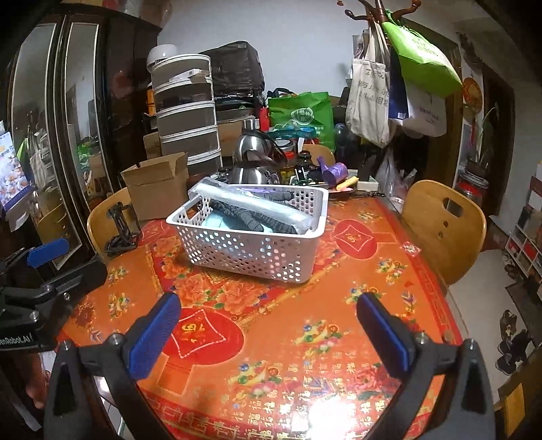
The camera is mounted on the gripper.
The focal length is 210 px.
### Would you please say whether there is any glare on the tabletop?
Yes, light reflects off the shiny tabletop, making a bright patch near the bottom of the picture.

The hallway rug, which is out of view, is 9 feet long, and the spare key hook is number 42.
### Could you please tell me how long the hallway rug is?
The hallway rug is 9 feet long.

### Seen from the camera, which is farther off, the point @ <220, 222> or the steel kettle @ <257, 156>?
the steel kettle

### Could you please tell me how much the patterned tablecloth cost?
Can't tell from the photo

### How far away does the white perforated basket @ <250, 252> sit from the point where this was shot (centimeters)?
35.0 cm

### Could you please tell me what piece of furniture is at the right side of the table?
A wooden chair

